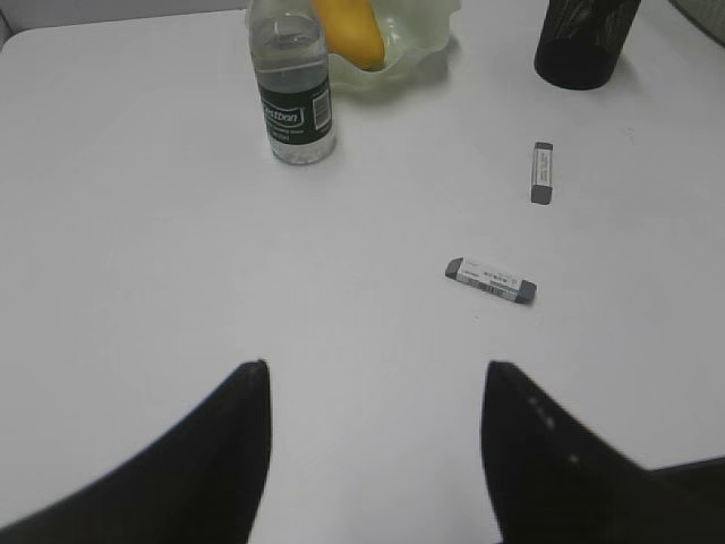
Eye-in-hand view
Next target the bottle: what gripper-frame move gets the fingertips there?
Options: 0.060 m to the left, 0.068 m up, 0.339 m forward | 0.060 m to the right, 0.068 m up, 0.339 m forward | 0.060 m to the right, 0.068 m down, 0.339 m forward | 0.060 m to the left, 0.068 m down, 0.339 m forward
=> 0.060 m to the left, 0.068 m up, 0.339 m forward
